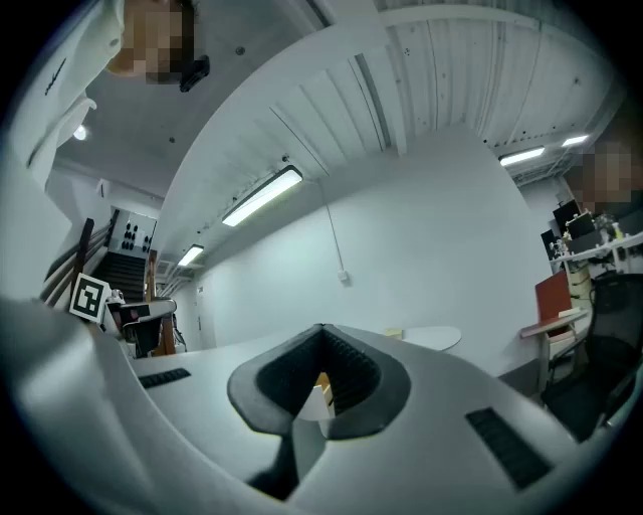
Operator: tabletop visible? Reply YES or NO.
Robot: YES
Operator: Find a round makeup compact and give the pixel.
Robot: not found
